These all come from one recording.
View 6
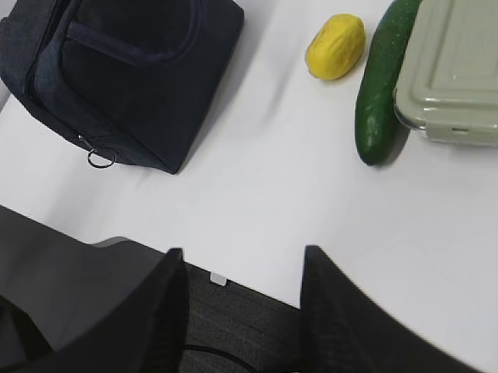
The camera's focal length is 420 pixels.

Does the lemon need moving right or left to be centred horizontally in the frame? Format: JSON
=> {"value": "left"}
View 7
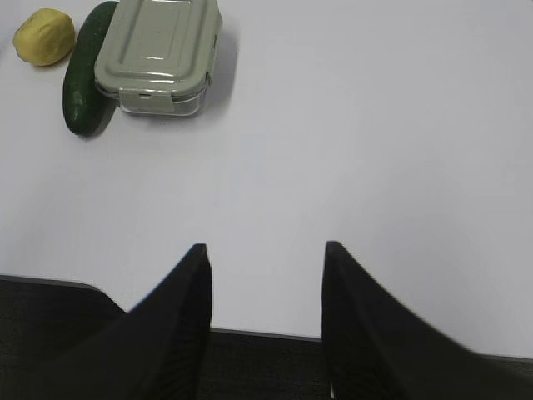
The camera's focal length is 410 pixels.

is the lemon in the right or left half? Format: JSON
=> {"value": "left"}
